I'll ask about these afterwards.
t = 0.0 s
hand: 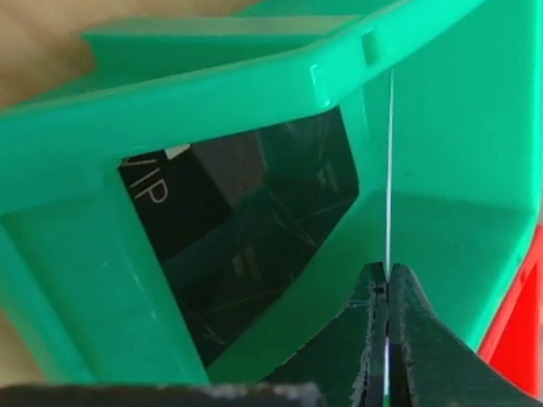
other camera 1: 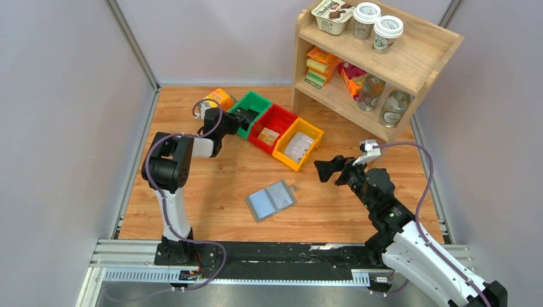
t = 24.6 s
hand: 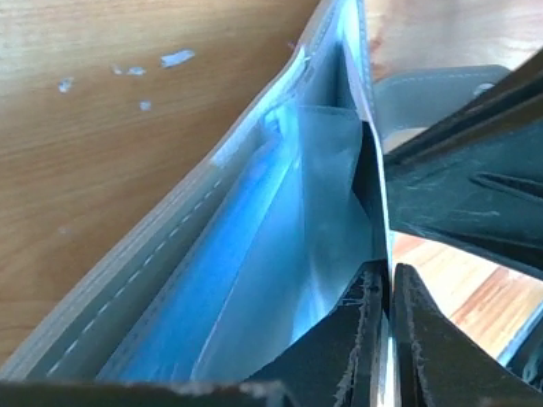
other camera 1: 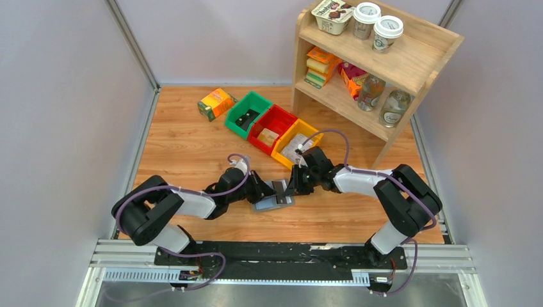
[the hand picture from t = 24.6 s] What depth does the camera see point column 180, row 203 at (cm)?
14.2

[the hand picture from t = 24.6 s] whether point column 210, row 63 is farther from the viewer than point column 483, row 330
Nope

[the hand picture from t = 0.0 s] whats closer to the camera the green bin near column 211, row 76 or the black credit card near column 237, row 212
green bin

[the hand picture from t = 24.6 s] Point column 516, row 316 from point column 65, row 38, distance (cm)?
33.8

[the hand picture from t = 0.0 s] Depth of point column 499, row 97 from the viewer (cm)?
21.2

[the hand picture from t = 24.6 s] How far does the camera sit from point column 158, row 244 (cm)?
14.0

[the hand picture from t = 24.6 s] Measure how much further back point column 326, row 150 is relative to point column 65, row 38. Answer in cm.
3.6

